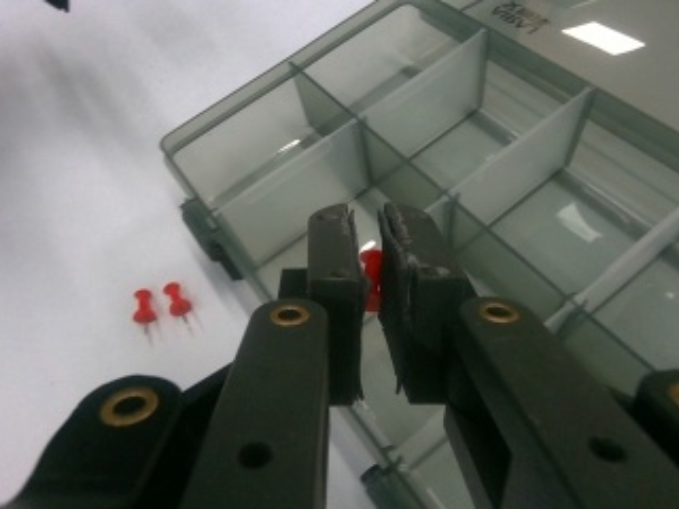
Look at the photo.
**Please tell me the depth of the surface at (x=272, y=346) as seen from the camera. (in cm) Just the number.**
6.5

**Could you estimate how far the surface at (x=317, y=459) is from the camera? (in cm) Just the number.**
4.8

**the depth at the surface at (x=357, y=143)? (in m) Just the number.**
0.177

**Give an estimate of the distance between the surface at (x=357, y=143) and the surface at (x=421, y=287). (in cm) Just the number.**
11.3

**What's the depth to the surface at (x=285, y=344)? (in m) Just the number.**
0.065

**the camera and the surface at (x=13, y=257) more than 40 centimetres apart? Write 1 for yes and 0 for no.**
0

